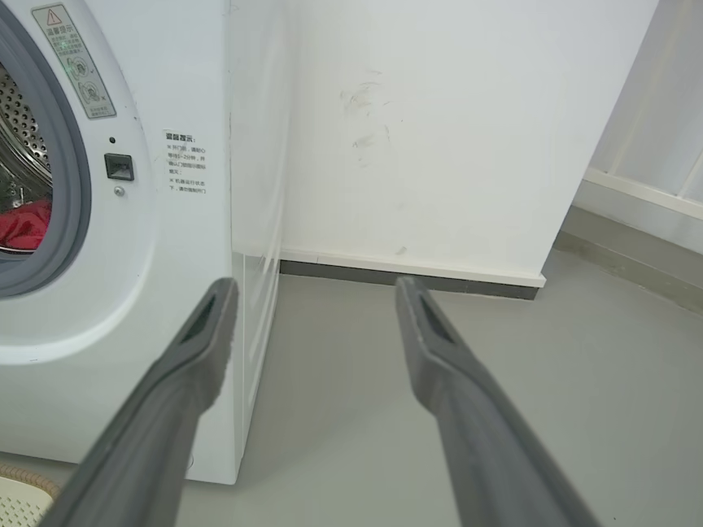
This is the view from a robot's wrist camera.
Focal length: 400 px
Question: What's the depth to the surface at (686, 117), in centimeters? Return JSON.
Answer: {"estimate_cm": 128.8}

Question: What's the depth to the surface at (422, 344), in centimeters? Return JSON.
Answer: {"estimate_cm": 9.1}

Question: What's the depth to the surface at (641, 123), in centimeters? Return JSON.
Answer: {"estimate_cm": 131.5}

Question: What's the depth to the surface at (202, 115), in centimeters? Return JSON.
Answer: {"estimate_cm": 28.6}

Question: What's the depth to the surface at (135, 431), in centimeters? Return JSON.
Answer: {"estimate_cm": 6.5}

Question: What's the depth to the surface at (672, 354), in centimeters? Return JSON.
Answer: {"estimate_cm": 101.1}

